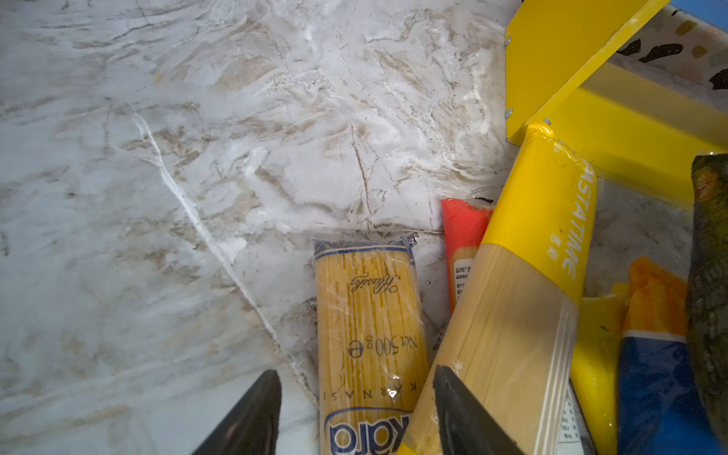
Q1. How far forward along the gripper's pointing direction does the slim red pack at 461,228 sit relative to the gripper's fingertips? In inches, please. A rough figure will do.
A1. 5 inches.

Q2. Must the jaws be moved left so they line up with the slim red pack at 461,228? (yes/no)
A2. no

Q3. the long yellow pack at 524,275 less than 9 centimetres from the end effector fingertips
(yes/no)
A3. no

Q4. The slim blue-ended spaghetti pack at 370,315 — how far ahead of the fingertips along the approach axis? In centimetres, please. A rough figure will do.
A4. About 6 centimetres.

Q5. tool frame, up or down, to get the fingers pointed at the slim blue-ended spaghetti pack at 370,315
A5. Down.

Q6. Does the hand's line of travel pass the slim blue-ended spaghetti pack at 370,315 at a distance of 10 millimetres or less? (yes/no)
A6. no

